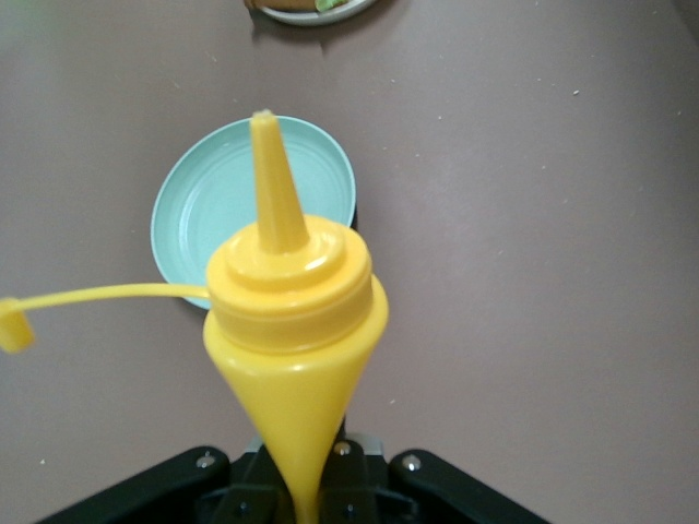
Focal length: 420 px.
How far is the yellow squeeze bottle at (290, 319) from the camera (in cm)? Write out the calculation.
True size ~ 4.0 cm
Endpoints: (208, 295), (375, 344)
Apparent size = sqrt((375 - 208)**2 + (344 - 295)**2) = 174 px
Distance = focal length * true size / apparent size = 420 * 4.0 / 174 = 9.7 cm
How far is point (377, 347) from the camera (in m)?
0.34
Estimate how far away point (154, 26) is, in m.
0.53
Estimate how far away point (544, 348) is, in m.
0.32
